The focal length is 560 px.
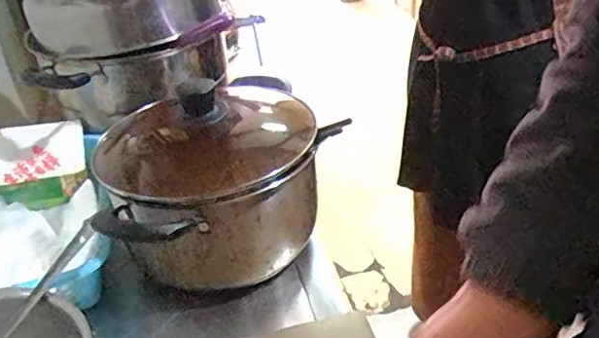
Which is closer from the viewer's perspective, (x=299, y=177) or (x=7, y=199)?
(x=299, y=177)

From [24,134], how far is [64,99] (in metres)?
0.082

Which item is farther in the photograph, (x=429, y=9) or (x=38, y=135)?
(x=429, y=9)

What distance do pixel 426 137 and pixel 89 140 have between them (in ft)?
1.984

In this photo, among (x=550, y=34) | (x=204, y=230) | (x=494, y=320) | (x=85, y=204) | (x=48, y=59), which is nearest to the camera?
(x=494, y=320)

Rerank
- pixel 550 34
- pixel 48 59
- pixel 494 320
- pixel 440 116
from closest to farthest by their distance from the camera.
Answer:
pixel 494 320
pixel 48 59
pixel 550 34
pixel 440 116

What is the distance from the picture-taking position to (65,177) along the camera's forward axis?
764mm

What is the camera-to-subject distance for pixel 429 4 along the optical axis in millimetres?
1064

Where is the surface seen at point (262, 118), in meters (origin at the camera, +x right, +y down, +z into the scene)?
(-0.048, -0.065, 0.728)

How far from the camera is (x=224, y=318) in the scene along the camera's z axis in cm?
62.7

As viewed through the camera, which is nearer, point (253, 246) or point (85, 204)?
point (253, 246)

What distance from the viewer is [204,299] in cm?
64.1

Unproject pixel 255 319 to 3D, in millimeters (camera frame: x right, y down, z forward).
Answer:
(-49, 167, 623)

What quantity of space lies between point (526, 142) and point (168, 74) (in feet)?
1.821

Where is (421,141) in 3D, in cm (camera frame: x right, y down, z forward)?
(23.6, -5.3, 108.5)

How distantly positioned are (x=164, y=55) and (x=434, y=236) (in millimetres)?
919

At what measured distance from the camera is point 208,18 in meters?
0.800

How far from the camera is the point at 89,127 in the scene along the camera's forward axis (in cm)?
82.5

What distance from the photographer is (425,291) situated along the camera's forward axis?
151.4 centimetres

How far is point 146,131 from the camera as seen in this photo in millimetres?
690

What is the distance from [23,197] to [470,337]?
608 millimetres

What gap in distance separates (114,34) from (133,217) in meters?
0.272

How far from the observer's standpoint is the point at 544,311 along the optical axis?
13.82 inches
